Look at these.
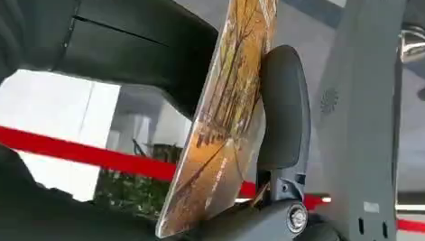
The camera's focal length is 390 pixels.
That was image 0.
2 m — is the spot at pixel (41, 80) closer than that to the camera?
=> No
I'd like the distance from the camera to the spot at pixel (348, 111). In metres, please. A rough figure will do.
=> 1.2 m
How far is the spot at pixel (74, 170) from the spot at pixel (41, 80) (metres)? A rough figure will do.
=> 0.6 m
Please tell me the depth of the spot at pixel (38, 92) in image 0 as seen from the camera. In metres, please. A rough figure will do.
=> 2.5 m
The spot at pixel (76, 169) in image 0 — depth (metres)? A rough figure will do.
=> 2.5 m
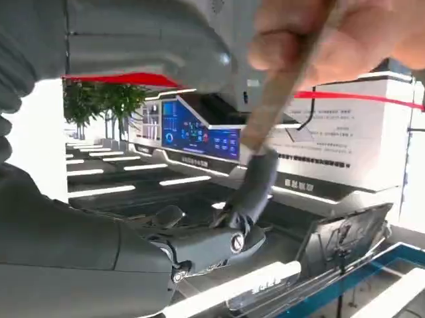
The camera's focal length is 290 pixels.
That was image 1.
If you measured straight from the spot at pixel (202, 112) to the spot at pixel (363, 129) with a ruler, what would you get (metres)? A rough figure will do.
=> 4.3 m
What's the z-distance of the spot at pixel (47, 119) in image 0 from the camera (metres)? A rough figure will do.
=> 2.5 m
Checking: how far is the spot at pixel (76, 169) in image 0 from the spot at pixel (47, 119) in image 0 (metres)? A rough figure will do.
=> 0.3 m
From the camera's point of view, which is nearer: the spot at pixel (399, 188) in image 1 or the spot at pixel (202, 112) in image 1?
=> The spot at pixel (202, 112) in image 1
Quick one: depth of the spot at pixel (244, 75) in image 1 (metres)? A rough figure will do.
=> 1.2 m
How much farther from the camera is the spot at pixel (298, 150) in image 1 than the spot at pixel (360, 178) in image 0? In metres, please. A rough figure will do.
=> 4.5 m
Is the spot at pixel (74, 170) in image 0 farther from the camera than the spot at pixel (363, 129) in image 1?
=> No
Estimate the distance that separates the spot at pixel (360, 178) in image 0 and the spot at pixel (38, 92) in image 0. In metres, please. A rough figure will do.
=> 2.1 m
